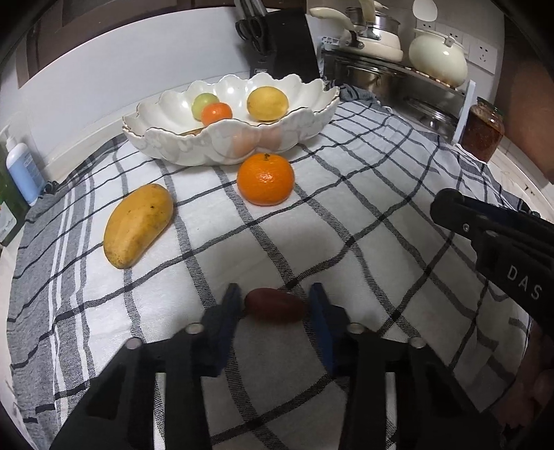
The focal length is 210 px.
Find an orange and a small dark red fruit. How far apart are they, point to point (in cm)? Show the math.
Orange: pixel (265, 179), depth ≈ 15.7 cm
Small dark red fruit: pixel (273, 304), depth ≈ 11.0 cm
Difference across the image ≈ 8.0 cm
Depth difference = 15.7 - 11.0 = 4.7 cm
Distance = √(difference across the image² + depth difference²) = √(8.0² + 4.7²) = 9.3 cm
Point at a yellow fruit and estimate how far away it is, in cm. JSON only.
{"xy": [267, 103], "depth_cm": 25.3}
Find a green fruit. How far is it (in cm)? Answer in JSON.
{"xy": [204, 104], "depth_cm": 27.6}
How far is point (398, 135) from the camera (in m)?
0.290
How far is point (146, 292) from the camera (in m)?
0.127
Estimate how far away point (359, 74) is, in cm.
37.1
